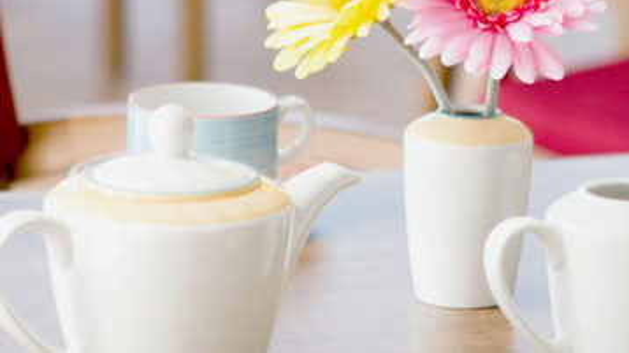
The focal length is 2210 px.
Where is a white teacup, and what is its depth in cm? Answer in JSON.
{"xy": [224, 122], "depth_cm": 130.7}
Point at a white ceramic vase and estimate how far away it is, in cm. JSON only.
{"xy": [461, 201], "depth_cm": 123.5}
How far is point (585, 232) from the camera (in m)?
1.108
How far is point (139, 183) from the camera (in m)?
1.081
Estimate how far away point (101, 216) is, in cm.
106.1
